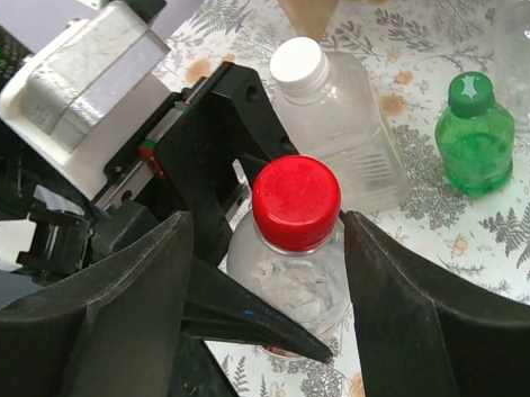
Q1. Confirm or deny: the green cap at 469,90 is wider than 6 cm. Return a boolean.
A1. False

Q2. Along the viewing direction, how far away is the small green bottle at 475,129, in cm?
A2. 33.9 cm

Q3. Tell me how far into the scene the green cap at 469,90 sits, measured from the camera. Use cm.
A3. 31.6 cm

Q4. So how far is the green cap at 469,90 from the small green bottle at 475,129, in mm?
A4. 38 mm

